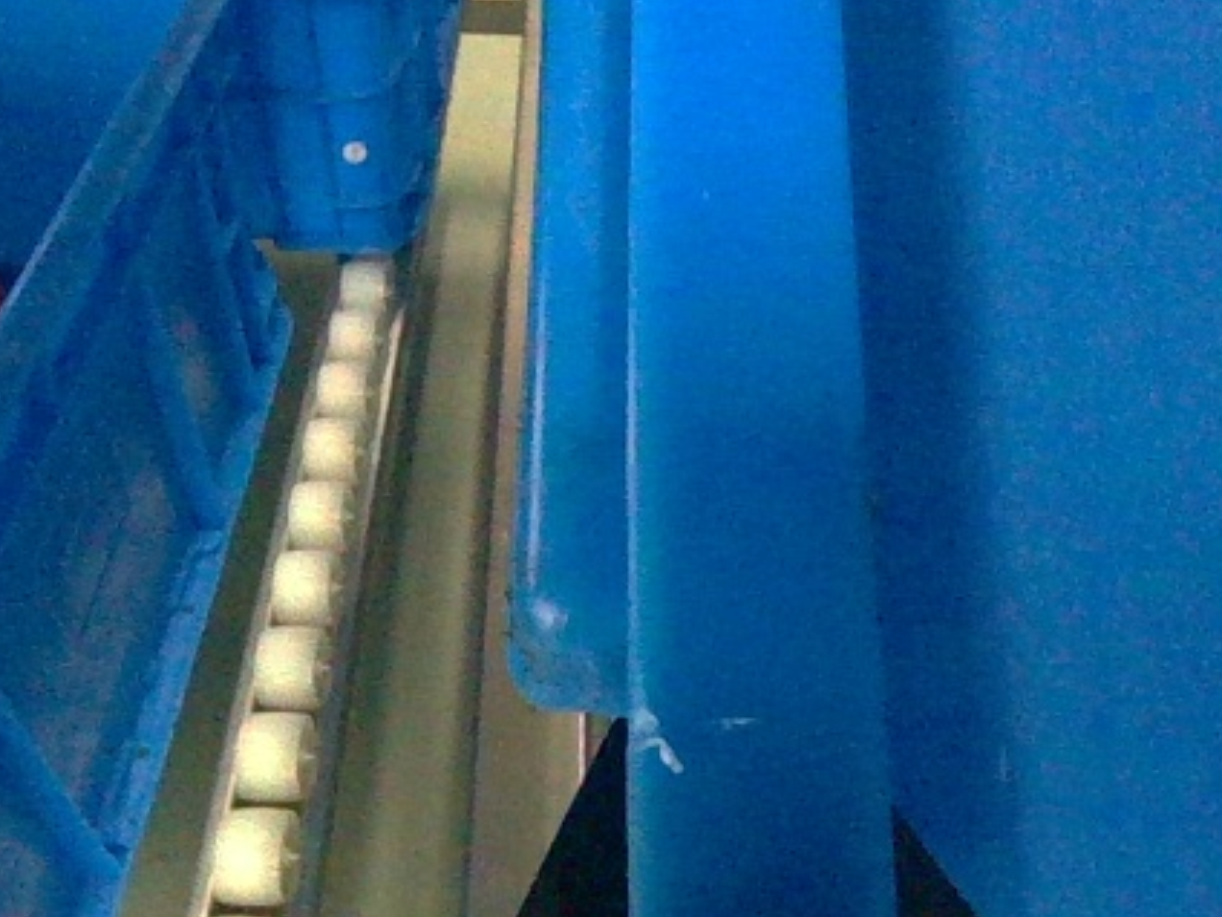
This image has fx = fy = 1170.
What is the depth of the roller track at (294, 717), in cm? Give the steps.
Physical span ~ 3.9 cm
Endpoints: (233, 704), (340, 727)
Apparent span = sqrt((340 - 233)**2 + (727 - 704)**2) = 109 px
Distance = focal length * physical span / apparent span = 1170 * 3.9 / 109 = 41.9 cm
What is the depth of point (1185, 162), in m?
0.279
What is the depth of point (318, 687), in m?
0.424
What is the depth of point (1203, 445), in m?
0.257
